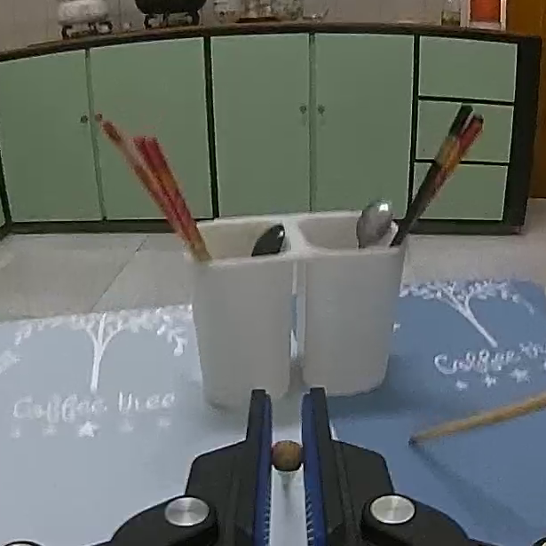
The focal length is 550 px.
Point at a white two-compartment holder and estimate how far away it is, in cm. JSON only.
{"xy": [248, 315], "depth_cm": 36.3}
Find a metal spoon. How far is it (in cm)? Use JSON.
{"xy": [371, 226], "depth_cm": 41.0}
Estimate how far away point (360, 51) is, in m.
1.798
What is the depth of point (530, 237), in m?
2.051
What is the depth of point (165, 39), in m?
1.826
